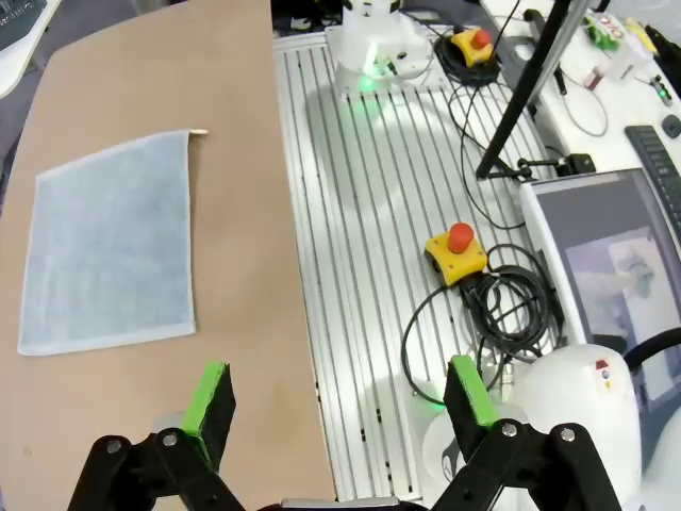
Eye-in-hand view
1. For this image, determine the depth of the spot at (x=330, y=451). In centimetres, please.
About 56 centimetres.
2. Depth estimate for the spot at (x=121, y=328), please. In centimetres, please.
49 centimetres, roughly.
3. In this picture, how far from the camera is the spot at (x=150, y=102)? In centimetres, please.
About 61 centimetres from the camera.
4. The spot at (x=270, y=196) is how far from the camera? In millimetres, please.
544 millimetres, roughly.
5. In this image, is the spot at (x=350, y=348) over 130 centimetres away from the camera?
no
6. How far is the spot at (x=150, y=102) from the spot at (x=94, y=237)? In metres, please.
I'd say 0.27 metres.
